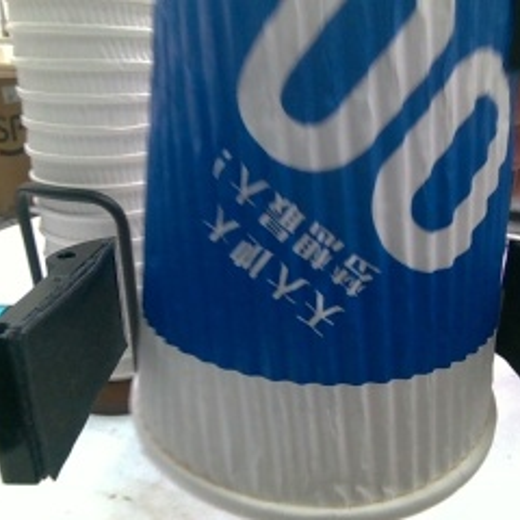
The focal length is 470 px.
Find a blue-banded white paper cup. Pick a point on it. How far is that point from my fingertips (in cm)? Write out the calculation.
Where the fingertips would meet: at (306, 290), depth ≈ 11.4 cm
Blue-banded white paper cup: at (332, 131), depth ≈ 5.9 cm
Forward = object depth - fingertip depth = 5.9 - 11.4 = -5.5 cm
Right of the fingertips ≈ -0.1 cm
Down from the fingertips ≈ -2.3 cm
Straight-line distance = √(forward² + right² + down²) = √((-5.5)² + (-0.1)² + (-2.3)²) = 6.0 cm
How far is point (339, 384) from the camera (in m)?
0.068
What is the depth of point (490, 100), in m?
0.064
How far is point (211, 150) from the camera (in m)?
0.073
